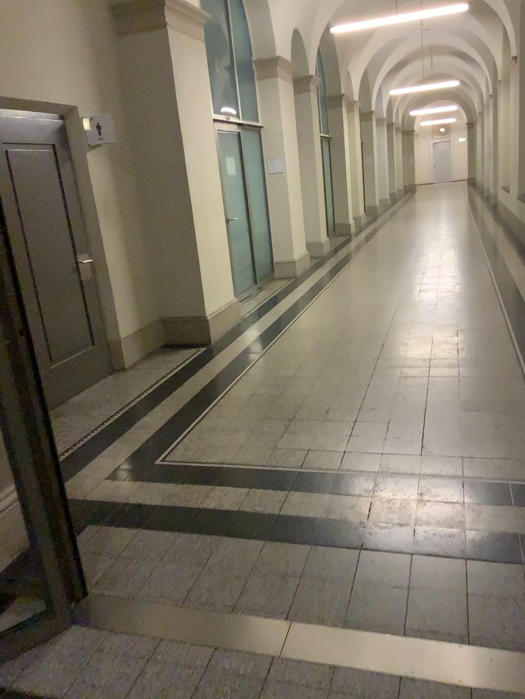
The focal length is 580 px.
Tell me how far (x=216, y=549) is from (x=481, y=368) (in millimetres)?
2517

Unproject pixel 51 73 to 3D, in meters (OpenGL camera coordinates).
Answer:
(-1.52, 1.96, -4.25)

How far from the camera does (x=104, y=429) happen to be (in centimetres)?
382

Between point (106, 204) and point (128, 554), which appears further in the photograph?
point (106, 204)

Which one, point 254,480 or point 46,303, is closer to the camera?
point 254,480

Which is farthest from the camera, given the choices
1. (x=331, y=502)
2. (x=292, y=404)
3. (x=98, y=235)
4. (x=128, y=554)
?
(x=98, y=235)

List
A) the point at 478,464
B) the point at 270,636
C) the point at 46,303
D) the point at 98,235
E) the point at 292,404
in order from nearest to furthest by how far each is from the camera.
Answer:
1. the point at 270,636
2. the point at 478,464
3. the point at 292,404
4. the point at 46,303
5. the point at 98,235

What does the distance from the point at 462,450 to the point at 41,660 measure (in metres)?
2.15

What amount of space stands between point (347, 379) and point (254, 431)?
975 mm

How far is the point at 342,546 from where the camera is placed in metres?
2.38

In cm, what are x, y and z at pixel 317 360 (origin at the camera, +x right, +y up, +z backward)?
(45, -15, -472)

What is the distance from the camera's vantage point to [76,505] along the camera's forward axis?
2889mm

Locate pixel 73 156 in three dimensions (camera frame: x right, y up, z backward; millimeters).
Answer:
(-1433, 1426, -4457)

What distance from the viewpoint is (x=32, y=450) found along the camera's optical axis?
1.97 meters

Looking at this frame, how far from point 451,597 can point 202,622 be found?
2.87 ft

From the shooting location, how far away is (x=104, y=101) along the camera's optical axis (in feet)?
16.0

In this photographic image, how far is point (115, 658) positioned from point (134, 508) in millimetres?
926

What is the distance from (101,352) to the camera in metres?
4.93

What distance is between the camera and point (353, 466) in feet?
9.87

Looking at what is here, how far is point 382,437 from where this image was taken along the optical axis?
3.30 m

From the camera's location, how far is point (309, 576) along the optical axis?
222cm

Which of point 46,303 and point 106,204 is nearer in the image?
point 46,303

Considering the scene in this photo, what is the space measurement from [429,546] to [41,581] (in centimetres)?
151
